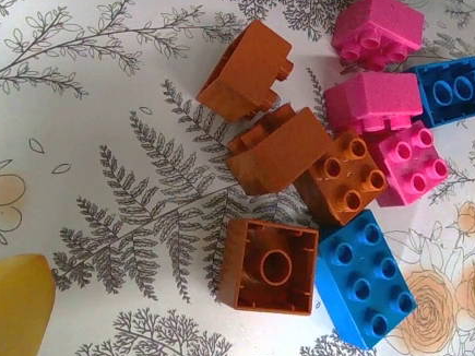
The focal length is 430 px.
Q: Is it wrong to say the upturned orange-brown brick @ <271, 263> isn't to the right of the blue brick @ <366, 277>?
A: no
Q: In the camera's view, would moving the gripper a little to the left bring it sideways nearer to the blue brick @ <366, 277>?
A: no
